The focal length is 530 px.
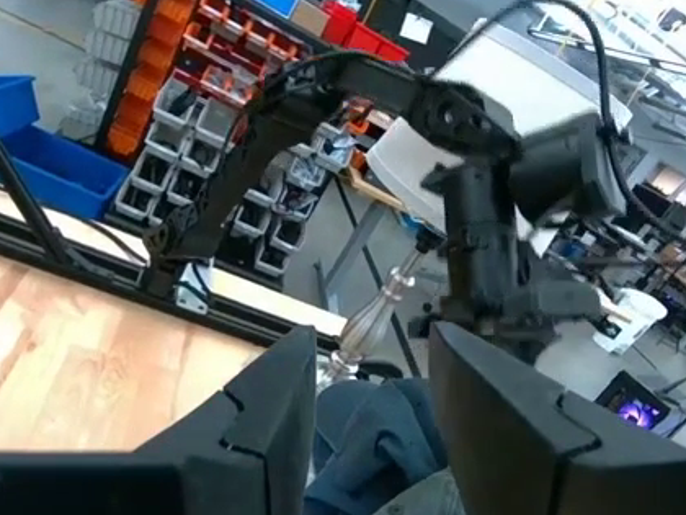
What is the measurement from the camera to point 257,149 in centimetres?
63.4

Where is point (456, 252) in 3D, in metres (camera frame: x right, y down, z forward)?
(0.090, -0.004, 0.423)

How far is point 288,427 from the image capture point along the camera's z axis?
0.225 ft

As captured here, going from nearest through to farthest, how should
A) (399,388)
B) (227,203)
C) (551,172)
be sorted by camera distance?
(551,172)
(399,388)
(227,203)

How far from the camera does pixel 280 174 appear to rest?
250.5 cm

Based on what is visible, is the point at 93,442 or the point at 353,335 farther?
the point at 353,335

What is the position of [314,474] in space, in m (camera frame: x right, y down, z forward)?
(-0.028, 0.206, 0.497)

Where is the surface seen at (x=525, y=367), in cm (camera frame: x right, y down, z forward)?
(2.9, 1.7, 8.5)

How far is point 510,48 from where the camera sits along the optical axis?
55.0 centimetres

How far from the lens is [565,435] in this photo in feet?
0.205

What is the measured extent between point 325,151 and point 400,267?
1.779m

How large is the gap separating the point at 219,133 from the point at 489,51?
1.911 metres

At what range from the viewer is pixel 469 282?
406 millimetres

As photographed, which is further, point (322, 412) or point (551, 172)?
point (322, 412)

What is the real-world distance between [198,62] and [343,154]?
0.770 m

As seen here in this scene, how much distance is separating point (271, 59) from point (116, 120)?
0.962 m

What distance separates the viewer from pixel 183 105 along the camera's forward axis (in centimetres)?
230.1

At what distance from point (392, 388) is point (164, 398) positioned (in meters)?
0.350

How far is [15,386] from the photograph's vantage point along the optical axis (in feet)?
1.843

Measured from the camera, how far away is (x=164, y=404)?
65.5 cm

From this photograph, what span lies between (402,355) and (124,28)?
2274 millimetres

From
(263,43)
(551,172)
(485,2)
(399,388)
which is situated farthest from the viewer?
(485,2)

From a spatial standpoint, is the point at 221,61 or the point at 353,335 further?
the point at 221,61
